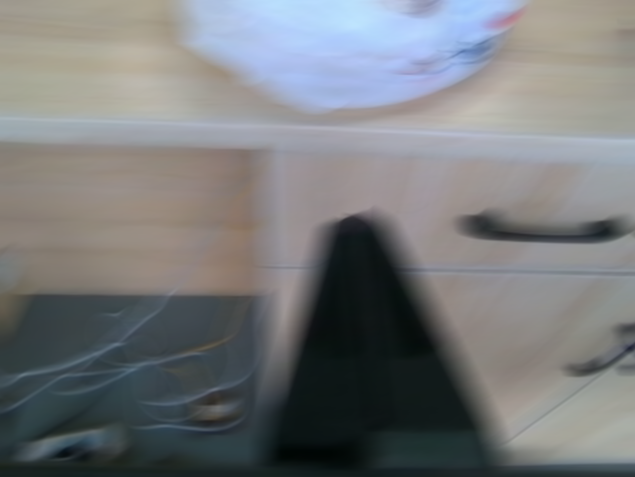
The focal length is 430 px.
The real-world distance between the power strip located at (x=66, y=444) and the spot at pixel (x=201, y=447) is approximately 11.4 in.
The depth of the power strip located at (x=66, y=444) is 38.0 in.
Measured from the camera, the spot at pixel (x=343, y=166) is 11.8 in away.
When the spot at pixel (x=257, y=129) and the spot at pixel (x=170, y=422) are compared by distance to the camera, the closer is the spot at pixel (x=257, y=129).
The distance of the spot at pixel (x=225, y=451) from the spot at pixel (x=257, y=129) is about 36.9 in.
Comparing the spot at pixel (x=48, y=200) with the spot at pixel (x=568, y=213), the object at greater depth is the spot at pixel (x=48, y=200).
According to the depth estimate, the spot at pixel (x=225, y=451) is 39.5 in from the camera.
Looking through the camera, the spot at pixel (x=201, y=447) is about 39.6 in away.
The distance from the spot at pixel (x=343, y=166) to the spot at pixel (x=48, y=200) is 35.1 in.
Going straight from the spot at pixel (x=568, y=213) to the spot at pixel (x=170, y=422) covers 38.9 in.
